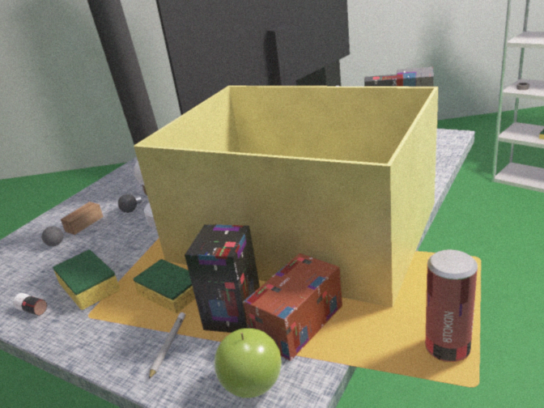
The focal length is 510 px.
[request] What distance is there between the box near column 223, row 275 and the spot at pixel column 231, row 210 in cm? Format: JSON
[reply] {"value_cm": 13.2}
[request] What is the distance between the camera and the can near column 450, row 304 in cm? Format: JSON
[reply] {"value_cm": 58.1}
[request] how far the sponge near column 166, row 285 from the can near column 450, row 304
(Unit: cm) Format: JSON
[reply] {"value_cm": 41.2}
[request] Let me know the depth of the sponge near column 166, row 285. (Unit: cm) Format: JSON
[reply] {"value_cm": 77.9}
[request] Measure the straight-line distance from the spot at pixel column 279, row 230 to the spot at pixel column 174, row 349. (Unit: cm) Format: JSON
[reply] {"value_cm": 22.3}
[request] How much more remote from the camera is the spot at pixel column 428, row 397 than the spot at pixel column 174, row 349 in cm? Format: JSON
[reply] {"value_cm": 71.5}
